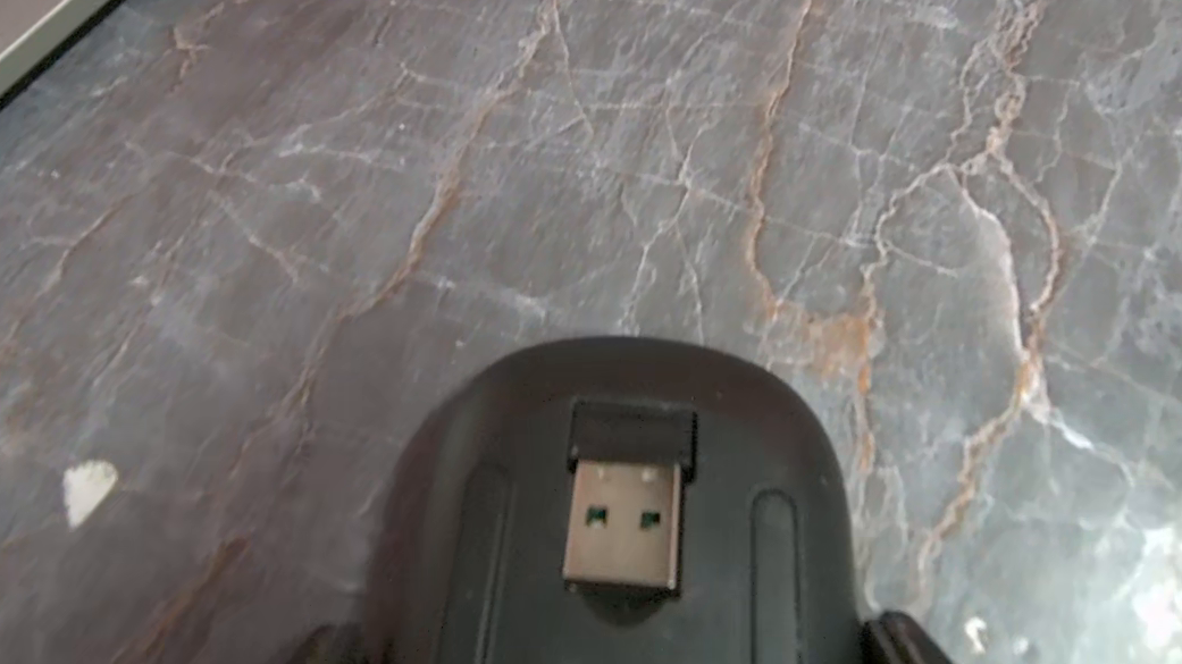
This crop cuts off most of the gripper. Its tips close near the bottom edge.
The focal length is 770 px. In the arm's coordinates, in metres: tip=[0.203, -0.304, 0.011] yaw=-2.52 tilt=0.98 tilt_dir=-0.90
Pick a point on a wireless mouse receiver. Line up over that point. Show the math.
Wireless mouse receiver: pixel (622, 514)
Where the gripper would land: (613, 654)
Error right in the image ≈ 0.002 m
Error up in the image ≈ 0.012 m
Image right, in the arm's axes = (cos(yaw), sin(yaw)) = (cos(-2.52), sin(-2.52)) = (-0.813, -0.582)
Image up, in the arm's axes = (-sin(yaw), cos(yaw)) = (0.582, -0.813)
Move = error right * image right + error up * image up = 0.002 * (-0.813, -0.582) + 0.012 * (0.582, -0.813) = (0.005, -0.011) m
Target = tip + move = (0.203, -0.304) + (0.005, -0.011) = (0.208, -0.315) m
Length of the move = sqrt(0.005^2 + (-0.011)^2) = 0.012 m
Lined up to begin with (within 0.02 m)? 0.012 < 0.02, so yes
